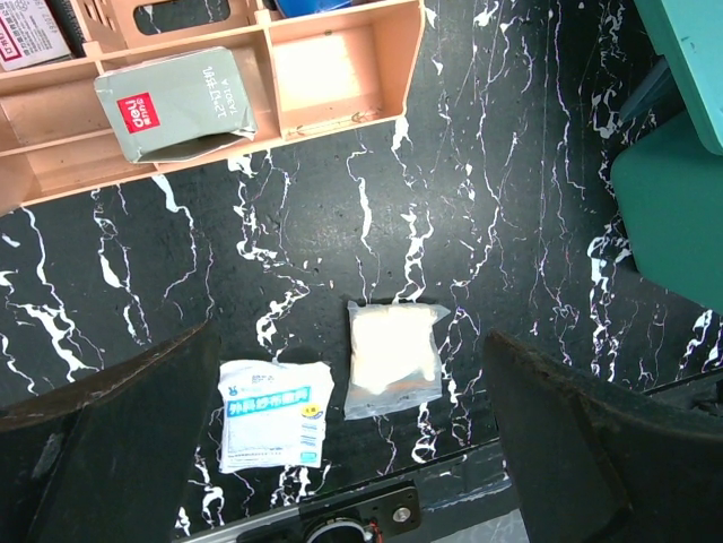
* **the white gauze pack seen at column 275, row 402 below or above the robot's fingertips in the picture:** below
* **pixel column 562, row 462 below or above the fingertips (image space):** below
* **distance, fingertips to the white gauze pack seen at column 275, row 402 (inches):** 10
